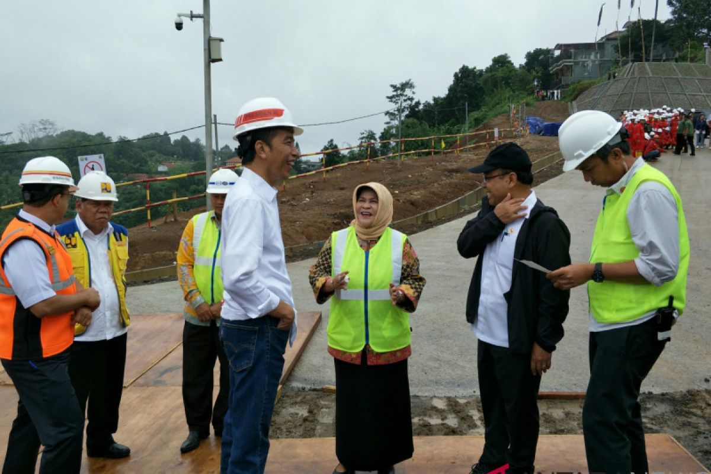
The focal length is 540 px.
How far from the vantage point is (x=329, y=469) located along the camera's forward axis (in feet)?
10.5

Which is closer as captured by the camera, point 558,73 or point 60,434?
point 60,434

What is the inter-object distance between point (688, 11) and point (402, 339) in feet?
228

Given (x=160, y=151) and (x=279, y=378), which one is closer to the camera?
(x=279, y=378)

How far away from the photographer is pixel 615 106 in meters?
38.4

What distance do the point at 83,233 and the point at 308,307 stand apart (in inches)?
168

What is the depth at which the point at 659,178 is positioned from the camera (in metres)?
2.41

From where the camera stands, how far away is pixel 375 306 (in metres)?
3.16

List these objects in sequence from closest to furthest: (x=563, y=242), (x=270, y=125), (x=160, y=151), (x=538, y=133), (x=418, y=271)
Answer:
(x=270, y=125)
(x=563, y=242)
(x=418, y=271)
(x=160, y=151)
(x=538, y=133)

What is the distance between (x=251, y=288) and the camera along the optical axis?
2143mm

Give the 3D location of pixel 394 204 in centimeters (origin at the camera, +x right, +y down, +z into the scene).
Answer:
(109, -91, 1502)

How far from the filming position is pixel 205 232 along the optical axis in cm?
366

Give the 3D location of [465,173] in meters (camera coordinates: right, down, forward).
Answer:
(3.99, -2.29, 19.64)

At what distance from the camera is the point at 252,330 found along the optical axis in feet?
7.47

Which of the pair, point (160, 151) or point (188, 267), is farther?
point (160, 151)

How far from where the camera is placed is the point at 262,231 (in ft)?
7.28

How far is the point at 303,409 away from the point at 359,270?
1811 mm

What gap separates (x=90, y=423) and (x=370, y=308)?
6.35 feet

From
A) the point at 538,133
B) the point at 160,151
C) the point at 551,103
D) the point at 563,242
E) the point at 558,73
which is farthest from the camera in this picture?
the point at 558,73

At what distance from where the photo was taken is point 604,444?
2389 mm

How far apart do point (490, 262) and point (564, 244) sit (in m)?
0.41

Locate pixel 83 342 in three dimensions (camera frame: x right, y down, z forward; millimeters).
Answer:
(-1630, 631, 3244)

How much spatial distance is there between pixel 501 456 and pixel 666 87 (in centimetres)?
4449
